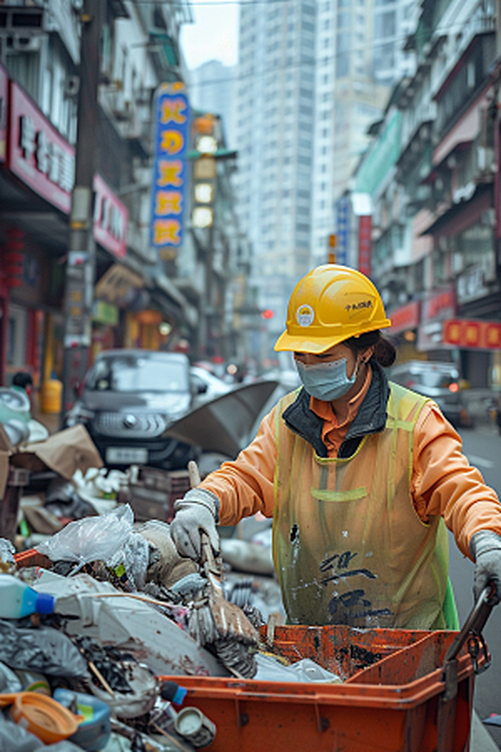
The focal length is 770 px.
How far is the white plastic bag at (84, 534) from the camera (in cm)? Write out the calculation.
Edges: (37, 550), (133, 518)
Real size ≈ 31.1 cm
Size in the image = √((133 − 37)² + (550 − 518)²) = 101 px
Depth = focal length × real size / size in the image = 770 × 31.1 / 101 = 237.1 cm
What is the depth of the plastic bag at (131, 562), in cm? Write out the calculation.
Edges: (144, 537), (116, 573)
Real size ≈ 14.4 cm
Size in the image = √((144 − 116)² + (573 − 537)²) = 46 px
Depth = focal length × real size / size in the image = 770 × 14.4 / 46 = 241.0 cm
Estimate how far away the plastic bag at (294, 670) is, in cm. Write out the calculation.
Edges: (254, 675), (341, 680)
Real size ≈ 23.4 cm
Size in the image = √((341 − 254)² + (680 − 675)²) = 87 px
Depth = focal length × real size / size in the image = 770 × 23.4 / 87 = 207.1 cm
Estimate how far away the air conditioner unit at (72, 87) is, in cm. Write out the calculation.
Edges: (73, 74), (71, 97)
Real size ≈ 38.1 cm
Size in the image = √((73 − 71)² + (97 − 74)²) = 23 px
Depth = focal length × real size / size in the image = 770 × 38.1 / 23 = 1275.5 cm
